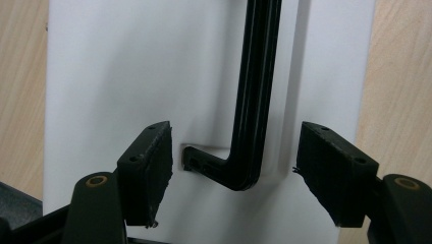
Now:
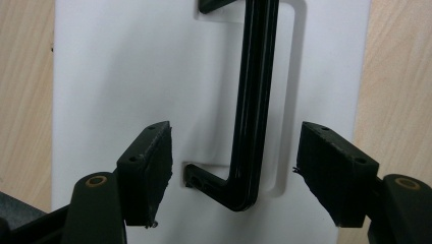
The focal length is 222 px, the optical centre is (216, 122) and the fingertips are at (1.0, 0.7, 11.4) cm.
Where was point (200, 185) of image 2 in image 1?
[199, 167]
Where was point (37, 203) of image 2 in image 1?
[29, 190]
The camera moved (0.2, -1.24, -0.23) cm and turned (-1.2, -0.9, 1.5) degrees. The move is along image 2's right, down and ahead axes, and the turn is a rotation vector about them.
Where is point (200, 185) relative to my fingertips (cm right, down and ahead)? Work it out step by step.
In image 1: (199, 167)
Lens distortion: small
Without the rotation = (199, 167) rotated by (1.2, 0.9, -1.5) degrees = (204, 163)
Parallax in y = 163 - 185 = -22 px
Pixels from centre = 163 - 122 = 41 px
Depth = (focal length * move down - pixels from centre * move ahead) / parallax = (222 * (-1.24) - 41 * (-0.23)) / (-22) = (-275.28 - (-9.43)) / (-22) = -265.85 / (-22) = 12.1 cm
Right of the camera = (x - centre x) * depth / focal length = (200 - 216) * 12.1 / 222 = -0.9 cm
Down from the camera = (y - centre y) * depth / focal length = (185 - 122) * 12.1 / 222 = 3.4 cm
Offset = (right, down, depth) - fingertips = (-0.9, 3.4, 12.1) - (1.0, 0.7, 11.4) = (-1.9, 2.7, 0.7) cm
If I closed now, would that point be between the fingertips? no
